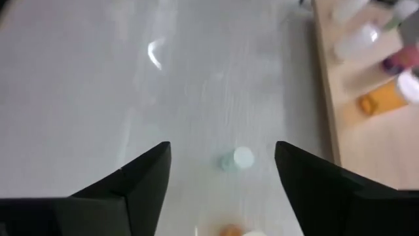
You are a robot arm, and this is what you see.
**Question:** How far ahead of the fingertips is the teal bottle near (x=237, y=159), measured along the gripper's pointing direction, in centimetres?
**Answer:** Around 12 cm

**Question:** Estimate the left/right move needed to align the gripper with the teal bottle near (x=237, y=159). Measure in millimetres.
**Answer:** Right: 23 mm

